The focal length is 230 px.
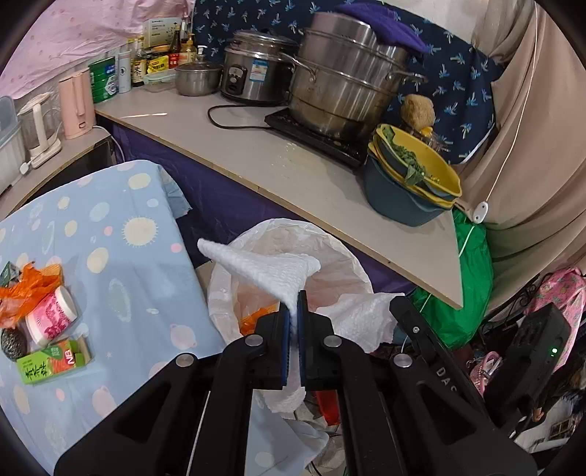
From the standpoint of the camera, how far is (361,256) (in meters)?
0.409

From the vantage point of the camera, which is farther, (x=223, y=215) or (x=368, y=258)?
(x=223, y=215)

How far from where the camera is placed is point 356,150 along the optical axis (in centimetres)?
52.8

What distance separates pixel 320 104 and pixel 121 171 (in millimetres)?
481

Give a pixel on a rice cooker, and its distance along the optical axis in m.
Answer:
(256, 69), 0.549 m

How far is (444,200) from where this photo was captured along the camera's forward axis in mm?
369

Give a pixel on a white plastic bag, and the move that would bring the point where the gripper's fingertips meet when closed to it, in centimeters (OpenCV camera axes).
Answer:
[340, 256], offset (8.1, -0.2, 25.6)

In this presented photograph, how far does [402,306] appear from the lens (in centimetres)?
17.2

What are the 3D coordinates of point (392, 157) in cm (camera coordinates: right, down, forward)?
(18.0, -14.5, 36.3)

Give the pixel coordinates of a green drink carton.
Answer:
(51, 360)

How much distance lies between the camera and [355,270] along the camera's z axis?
1.200 ft

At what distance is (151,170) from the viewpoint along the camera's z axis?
1.347ft

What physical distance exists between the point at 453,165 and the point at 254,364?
2.720ft

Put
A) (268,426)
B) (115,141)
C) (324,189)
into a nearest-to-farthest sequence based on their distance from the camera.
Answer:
(268,426) → (324,189) → (115,141)

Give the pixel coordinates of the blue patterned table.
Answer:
(121, 264)

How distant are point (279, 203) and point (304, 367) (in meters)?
0.362

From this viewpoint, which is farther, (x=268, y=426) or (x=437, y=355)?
(x=268, y=426)

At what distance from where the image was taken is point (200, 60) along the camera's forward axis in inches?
22.39

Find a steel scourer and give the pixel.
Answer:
[13, 344]

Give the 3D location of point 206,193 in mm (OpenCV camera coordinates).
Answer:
(-255, -128, 618)

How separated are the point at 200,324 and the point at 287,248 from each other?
0.209 m

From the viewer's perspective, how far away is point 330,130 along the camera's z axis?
51.4 centimetres

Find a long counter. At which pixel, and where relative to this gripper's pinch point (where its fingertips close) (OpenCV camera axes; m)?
(293, 175), offset (-0.001, -0.164, 0.329)
